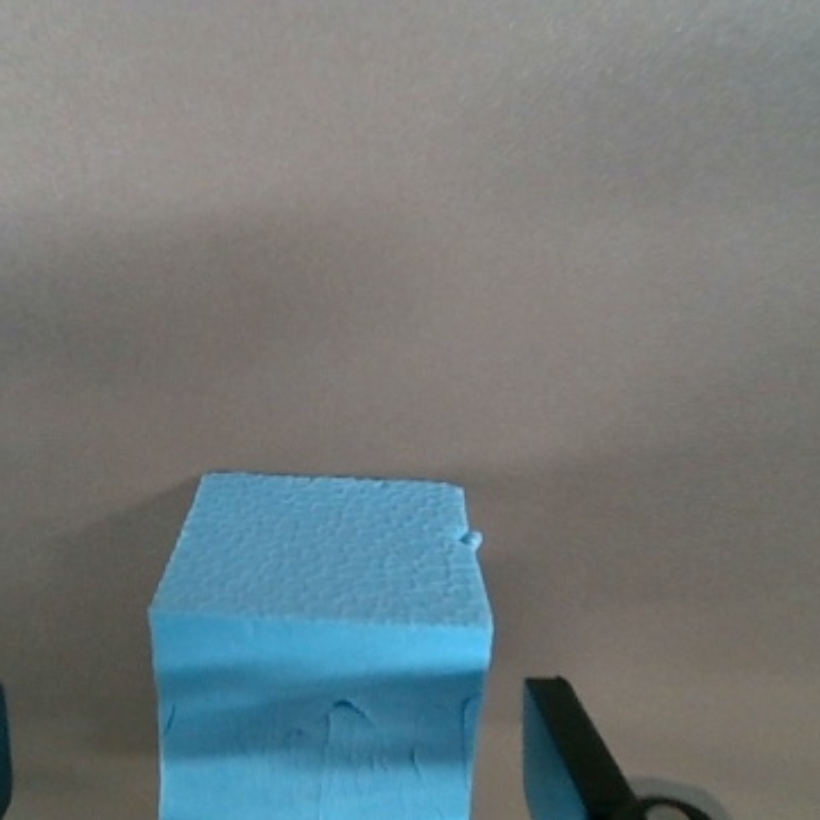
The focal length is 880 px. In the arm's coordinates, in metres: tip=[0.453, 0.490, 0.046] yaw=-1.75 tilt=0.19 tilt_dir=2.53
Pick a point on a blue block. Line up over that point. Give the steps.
Blue block: at (322, 612)
Spot straight below the gripper: (267, 698)
Offset right in the image ≈ 0.012 m
Offset up in the image ≈ 0.025 m
Image right, in the arm's axes = (cos(yaw), sin(yaw)) = (cos(-1.75), sin(-1.75)) = (-0.178, -0.984)
Image up, in the arm's axes = (-sin(yaw), cos(yaw)) = (0.984, -0.178)
Move = offset right × image right + offset up × image up = 0.012 × (-0.178, -0.984) + 0.025 × (0.984, -0.178) = (0.022, -0.016) m
New position = tip + move = (0.453, 0.490) + (0.022, -0.016) = (0.475, 0.474) m
Distance to move = √(0.022² + (-0.016)²) = 0.027 m
Lined up already (within 0.02 m)? 0.027 ≥ 0.02, so no
